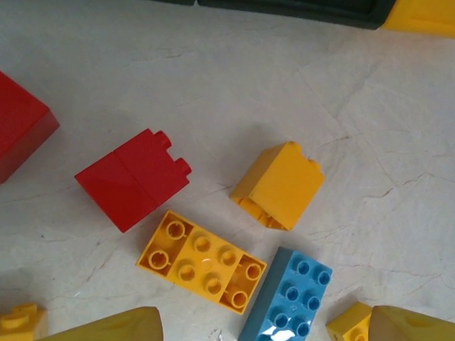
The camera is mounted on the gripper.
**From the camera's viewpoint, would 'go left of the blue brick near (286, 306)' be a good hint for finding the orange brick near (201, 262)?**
yes

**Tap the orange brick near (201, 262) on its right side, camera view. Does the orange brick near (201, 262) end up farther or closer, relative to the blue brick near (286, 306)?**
farther

